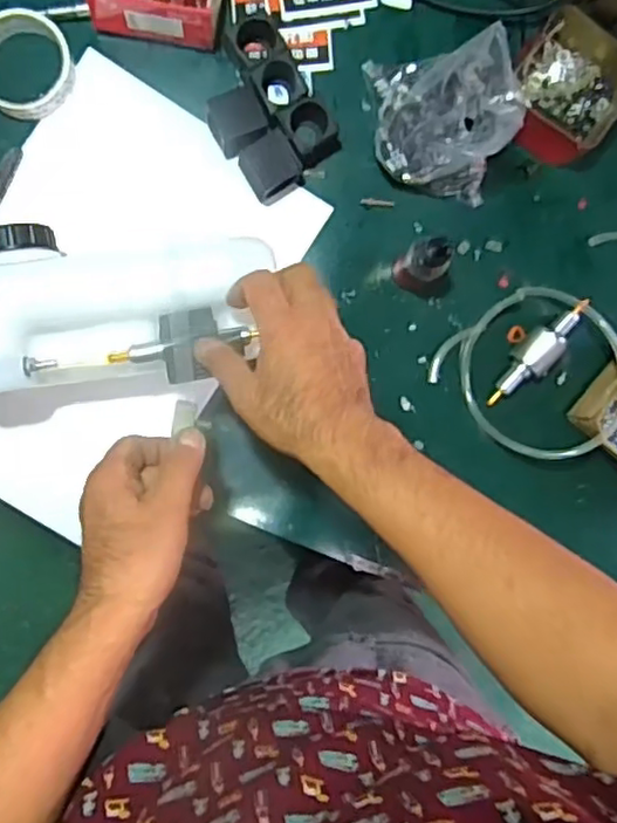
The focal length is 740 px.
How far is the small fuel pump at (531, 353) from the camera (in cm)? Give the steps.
Edge pixels: (587, 299), (489, 406)
Physical size ≈ 13.3 cm
Size in the image = √((587 - 489)² + (406 - 299)²) = 145 px
Depth = focal length · physical size / size in the image = 740 · 13.3 / 145 = 67.9 cm
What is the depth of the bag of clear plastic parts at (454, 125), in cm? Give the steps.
Edge pixels: (435, 56), (476, 207)
Physical size ≈ 13.6 cm
Size in the image = √((476 - 435)² + (207 - 56)²) = 156 px
Depth = focal length · physical size / size in the image = 740 · 13.6 / 156 = 64.5 cm
